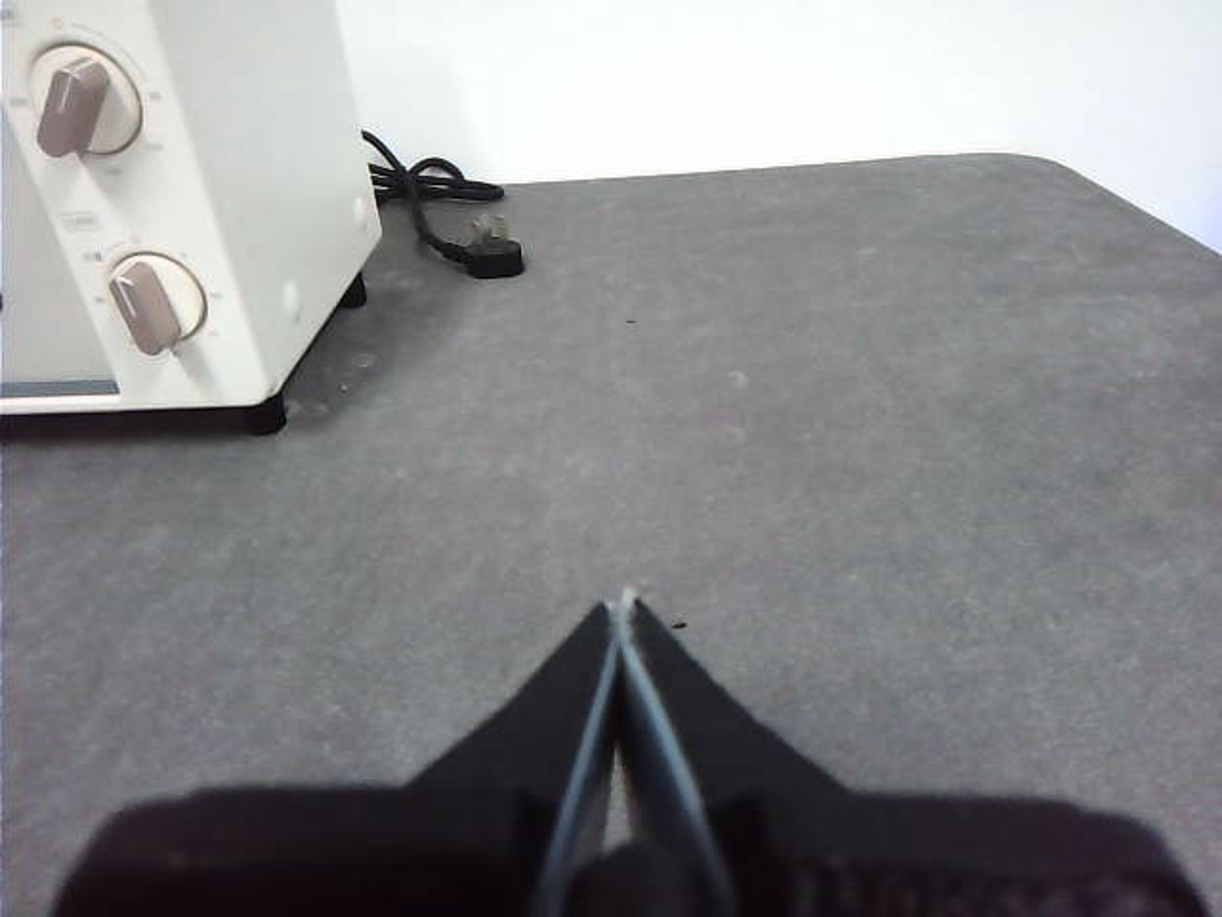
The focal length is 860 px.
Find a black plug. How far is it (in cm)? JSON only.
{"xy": [489, 256], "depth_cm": 55.4}
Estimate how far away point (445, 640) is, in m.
0.291
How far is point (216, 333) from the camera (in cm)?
35.2
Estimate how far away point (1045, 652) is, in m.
0.279
